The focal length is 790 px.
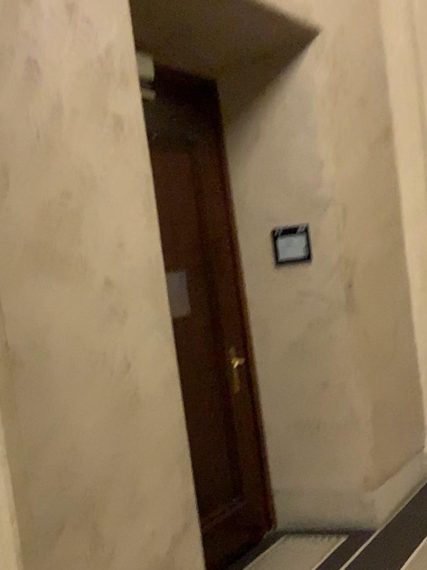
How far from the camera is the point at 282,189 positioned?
432 cm

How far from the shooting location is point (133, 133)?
8.87 ft

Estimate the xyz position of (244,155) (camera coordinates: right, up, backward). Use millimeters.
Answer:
(173, 709, -4398)

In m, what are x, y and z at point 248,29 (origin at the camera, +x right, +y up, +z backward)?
(0.17, 1.23, -3.88)

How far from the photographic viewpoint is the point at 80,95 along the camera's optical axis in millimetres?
2486

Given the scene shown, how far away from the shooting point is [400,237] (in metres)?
4.95

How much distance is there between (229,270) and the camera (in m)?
4.27

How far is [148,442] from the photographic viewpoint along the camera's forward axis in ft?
8.49

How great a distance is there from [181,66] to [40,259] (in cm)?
211

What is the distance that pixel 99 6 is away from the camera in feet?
8.61

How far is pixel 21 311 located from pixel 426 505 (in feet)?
10.3

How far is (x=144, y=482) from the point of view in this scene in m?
2.55

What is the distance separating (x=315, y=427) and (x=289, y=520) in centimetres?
58

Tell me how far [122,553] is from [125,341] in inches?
26.1

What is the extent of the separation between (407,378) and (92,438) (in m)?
2.96

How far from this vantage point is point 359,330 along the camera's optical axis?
4.34 m

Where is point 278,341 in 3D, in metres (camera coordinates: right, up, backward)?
(0.36, -0.32, -4.39)
